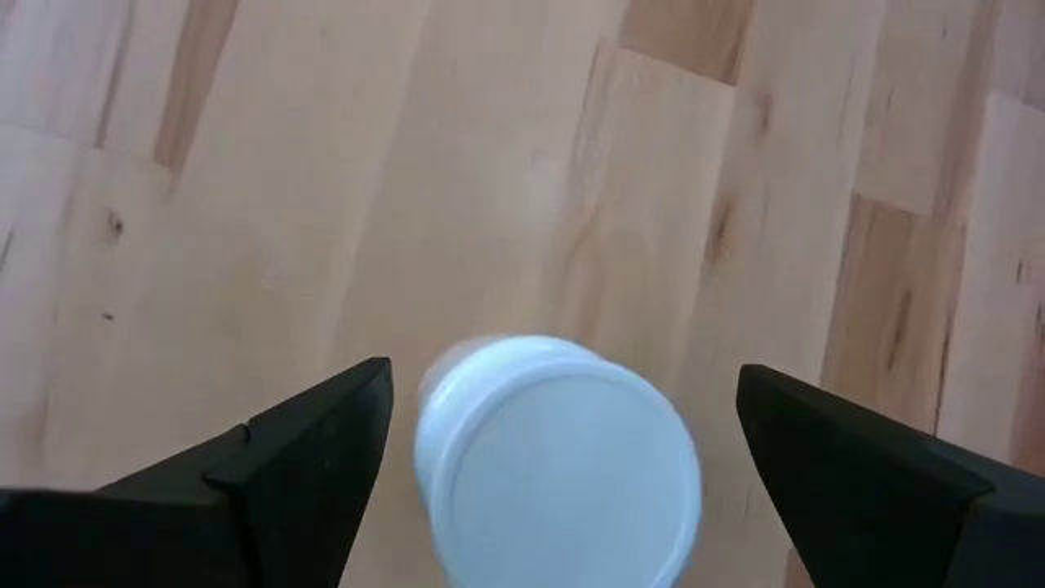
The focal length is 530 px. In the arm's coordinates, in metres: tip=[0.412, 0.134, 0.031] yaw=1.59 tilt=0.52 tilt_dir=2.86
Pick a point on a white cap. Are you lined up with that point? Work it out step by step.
White cap: at (557, 456)
Where the gripper would land: (575, 390)
Offset right in the image ≈ -0.013 m
Offset up in the image ≈ -0.007 m
Image right, in the arm's axes = (cos(yaw), sin(yaw)) = (cos(1.59), sin(1.59)) = (-0.019, 1.000)
Image up, in the arm's axes = (-sin(yaw), cos(yaw)) = (-1.000, -0.019)
Move = offset right × image right + offset up × image up = -0.013 × (-0.019, 1.000) + (-0.007) × (-1.000, -0.019) = (0.007, -0.013) m
Target = tip + move = (0.412, 0.134) + (0.007, -0.013) = (0.419, 0.121) m
Length of the move = √(0.007² + (-0.013)²) = 0.015 m
Lined up (within 0.02 m)? 0.015 < 0.02, so yes
